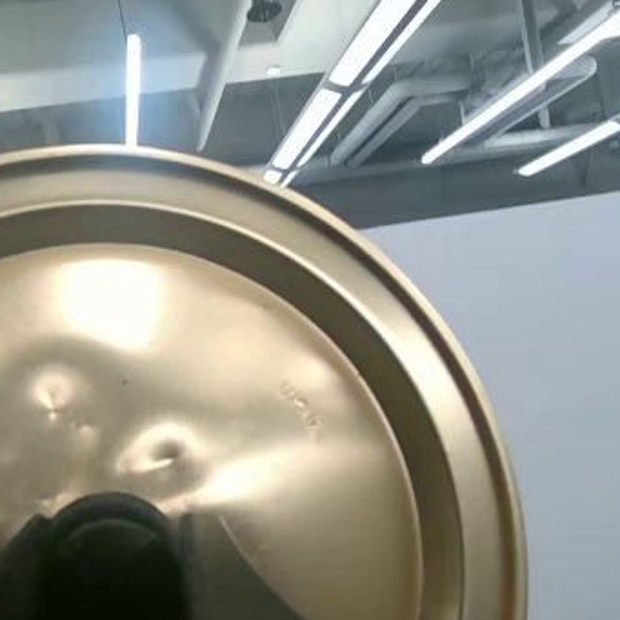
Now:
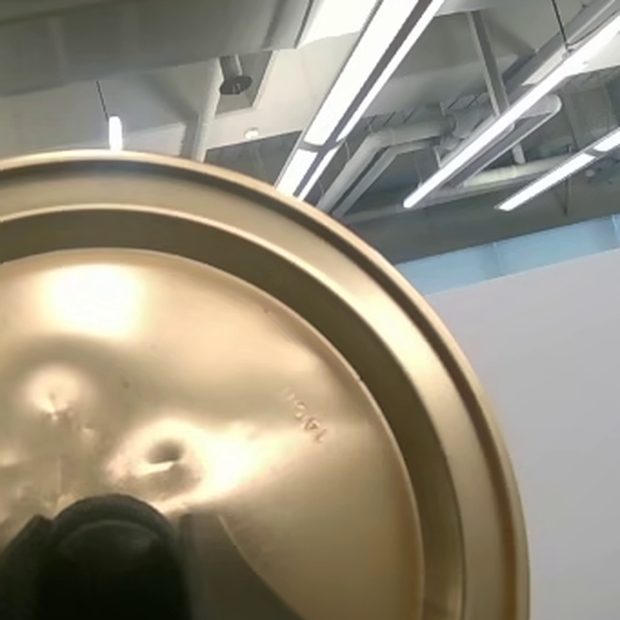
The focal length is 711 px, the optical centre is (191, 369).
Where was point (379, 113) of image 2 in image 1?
[407, 60]
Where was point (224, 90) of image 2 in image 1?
[251, 16]
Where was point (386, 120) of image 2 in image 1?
[413, 69]
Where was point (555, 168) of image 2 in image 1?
[580, 135]
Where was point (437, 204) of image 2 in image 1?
[455, 163]
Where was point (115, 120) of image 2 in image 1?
[134, 40]
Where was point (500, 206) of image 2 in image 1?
[519, 170]
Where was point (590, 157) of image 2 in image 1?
[618, 126]
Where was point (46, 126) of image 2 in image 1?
[61, 41]
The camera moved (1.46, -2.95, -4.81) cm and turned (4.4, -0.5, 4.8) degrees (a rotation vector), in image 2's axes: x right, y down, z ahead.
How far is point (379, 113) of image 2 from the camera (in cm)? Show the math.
Same point in image 1: (407, 60)
Lens distortion: small
Corrected for the turn = (407, 60) rotated by (-4.4, 0.5, -4.8) degrees = (383, 106)
Disparity in y = 106 − 113 = -7 px, too small to triangulate
Estimated depth ≈ 398.4 cm
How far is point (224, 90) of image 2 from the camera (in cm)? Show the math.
Same point in image 1: (251, 16)
Lens distortion: small
Corrected for the turn = (251, 16) rotated by (-4.4, 0.5, -4.8) degrees = (229, 78)
Disparity in y = 78 − 90 = -12 px
Pixels from centre = 78 − 369 = -291 px
Depth = (focal length × move down − pixels from centre × move ahead) / disparity = (711 × (-2.95) − (-291) × (-4.81)) / (-12) = (-2097.45 − 1399.71) / (-12) = -3497.16 / (-12) = 291.4 cm
